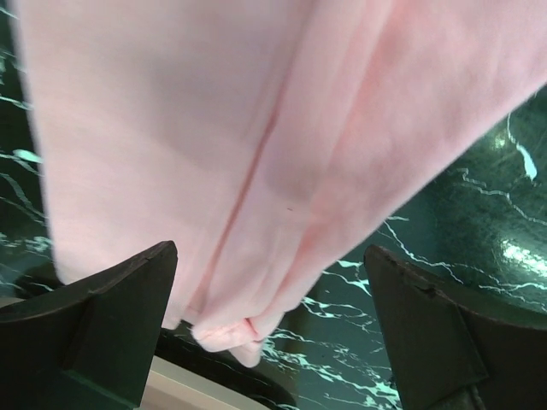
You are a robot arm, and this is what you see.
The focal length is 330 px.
How far to the left or right of where the gripper is pointing is the pink cloth located at <253, 132>? Give it in inches.
Answer: left 0.3 in
Project the fingertip-to-pink cloth located at <253, 132> vector onto the approach axis: how long is it?
a. 1.4 in
b. 2.0 in
Answer: b.
